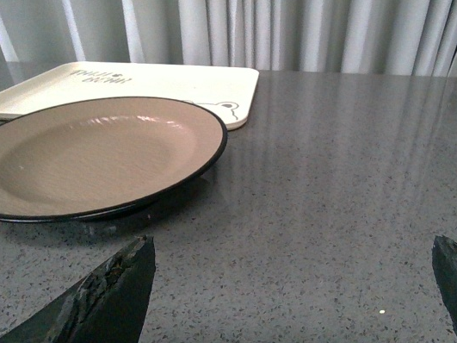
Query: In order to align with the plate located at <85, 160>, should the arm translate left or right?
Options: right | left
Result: left
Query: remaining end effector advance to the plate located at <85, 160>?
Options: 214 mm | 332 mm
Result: 214 mm
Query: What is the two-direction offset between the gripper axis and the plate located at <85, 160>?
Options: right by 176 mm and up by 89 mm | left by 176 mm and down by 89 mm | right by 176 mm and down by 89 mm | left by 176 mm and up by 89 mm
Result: left by 176 mm and down by 89 mm
